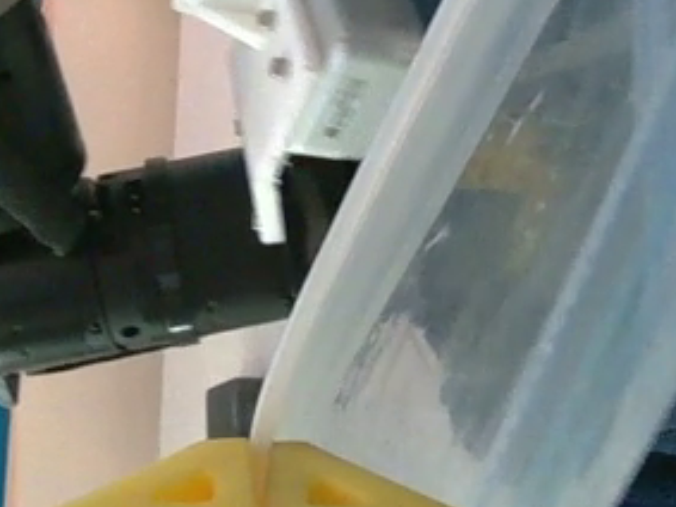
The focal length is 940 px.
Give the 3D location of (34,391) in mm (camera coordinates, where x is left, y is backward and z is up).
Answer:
(293, -902, -132)

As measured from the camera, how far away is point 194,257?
27.8 cm

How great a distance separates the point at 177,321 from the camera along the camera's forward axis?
11.21 inches

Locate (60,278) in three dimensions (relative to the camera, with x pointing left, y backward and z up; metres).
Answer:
(0.082, -0.274, -0.007)

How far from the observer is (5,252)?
0.895 ft

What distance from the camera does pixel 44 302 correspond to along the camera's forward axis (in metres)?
0.28

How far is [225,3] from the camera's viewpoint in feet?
0.78

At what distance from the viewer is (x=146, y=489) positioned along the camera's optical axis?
0.264 ft

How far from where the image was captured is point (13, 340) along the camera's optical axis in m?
0.28

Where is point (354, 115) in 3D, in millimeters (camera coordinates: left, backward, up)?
(-4, -231, 34)

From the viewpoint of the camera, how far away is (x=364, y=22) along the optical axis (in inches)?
8.76

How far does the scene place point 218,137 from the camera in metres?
0.80
